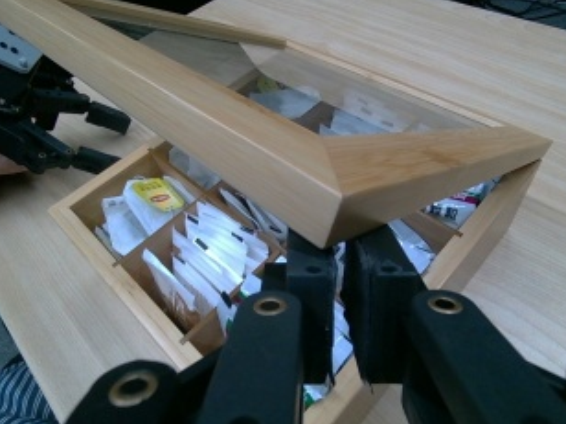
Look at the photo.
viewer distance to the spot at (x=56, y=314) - 30.7 cm
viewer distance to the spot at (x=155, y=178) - 29.3 cm
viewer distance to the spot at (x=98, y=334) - 29.2 cm
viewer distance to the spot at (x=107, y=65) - 14.4 cm
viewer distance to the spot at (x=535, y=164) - 23.4 cm
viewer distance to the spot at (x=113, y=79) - 14.3 cm
